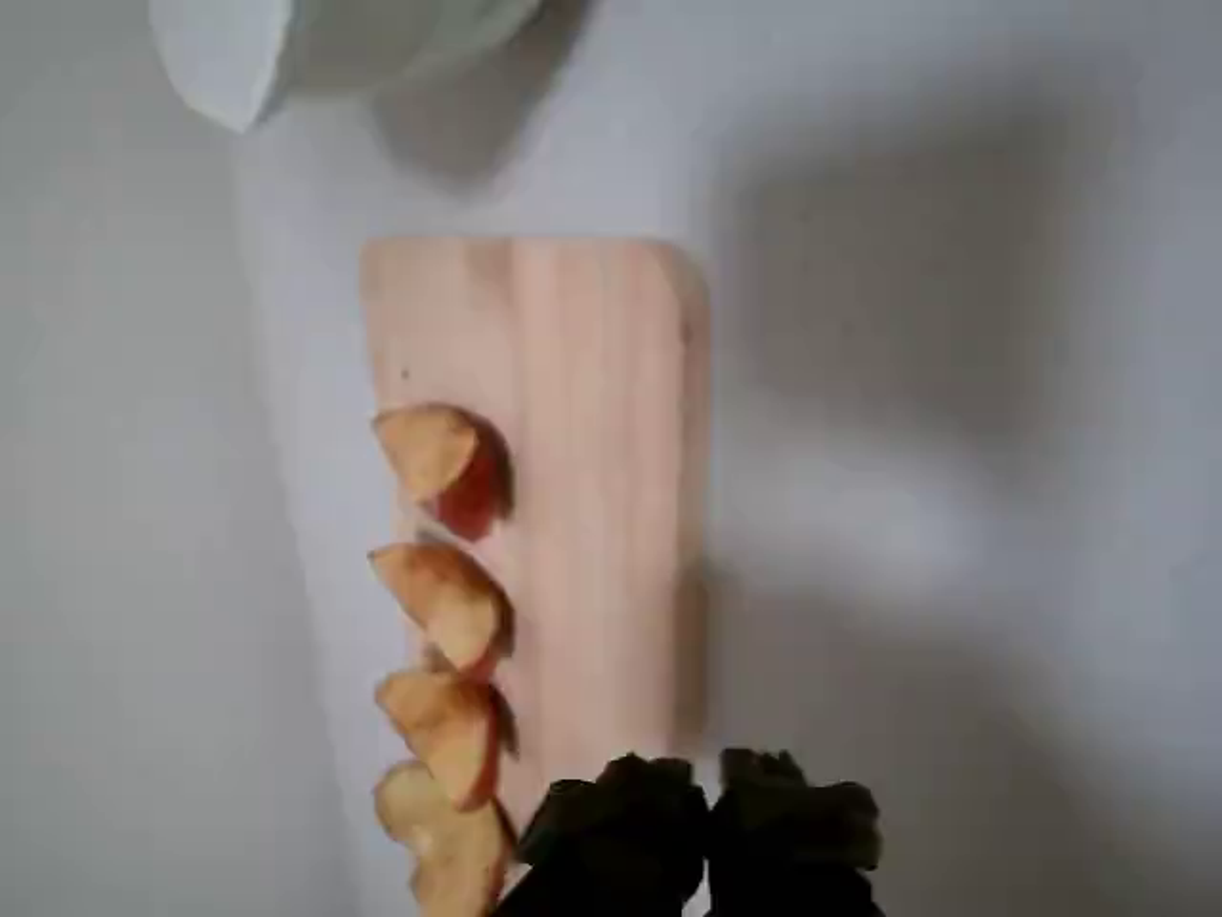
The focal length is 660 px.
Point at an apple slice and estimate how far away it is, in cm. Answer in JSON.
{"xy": [443, 715], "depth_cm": 16.5}
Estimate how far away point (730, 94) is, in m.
0.089
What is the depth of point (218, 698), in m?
0.334
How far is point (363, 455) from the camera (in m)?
0.232
